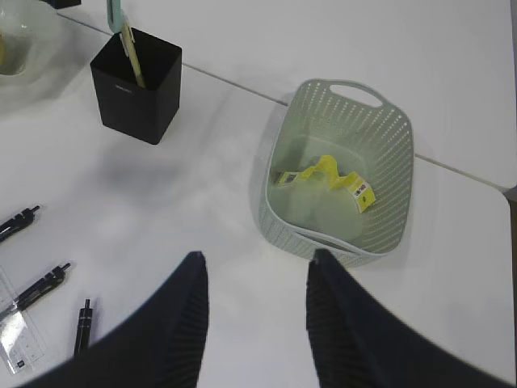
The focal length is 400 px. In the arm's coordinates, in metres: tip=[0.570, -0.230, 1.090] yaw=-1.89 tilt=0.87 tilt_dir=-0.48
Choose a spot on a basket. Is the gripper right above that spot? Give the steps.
Basket: at (388, 122)
Going straight down, the gripper lands at: (194, 333)
Error right in the image ~ 0.224 m
Error up in the image ~ 0.240 m
Image right, in the arm's axes = (cos(yaw), sin(yaw)) = (cos(-1.89), sin(-1.89)) = (-0.314, -0.949)
Image up, in the arm's axes = (-sin(yaw), cos(yaw)) = (0.949, -0.314)
Move = error right * image right + error up * image up = 0.224 * (-0.314, -0.949) + 0.240 * (0.949, -0.314) = (0.157, -0.288) m
Goal = tip + move = (0.570, -0.230) + (0.157, -0.288) = (0.727, -0.518) m
Length of the move = sqrt(0.157**2 + (-0.288)**2) = 0.328 m
Lined up (within 0.02 m)? 0.328 >= 0.02, so no
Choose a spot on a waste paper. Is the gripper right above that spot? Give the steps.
Waste paper: at (329, 163)
Going straight down, the gripper lands at: (194, 333)
Error right in the image ~ 0.156 m
Error up in the image ~ 0.194 m
Image right, in the arm's axes = (cos(yaw), sin(yaw)) = (cos(-1.89), sin(-1.89)) = (-0.314, -0.949)
Image up, in the arm's axes = (-sin(yaw), cos(yaw)) = (0.949, -0.314)
Move = error right * image right + error up * image up = 0.156 * (-0.314, -0.949) + 0.194 * (0.949, -0.314) = (0.135, -0.209) m
Goal = tip + move = (0.570, -0.230) + (0.135, -0.209) = (0.705, -0.439) m
Length of the move = sqrt(0.135**2 + (-0.209)**2) = 0.249 m
Lined up (within 0.02 m)? 0.249 >= 0.02, so no
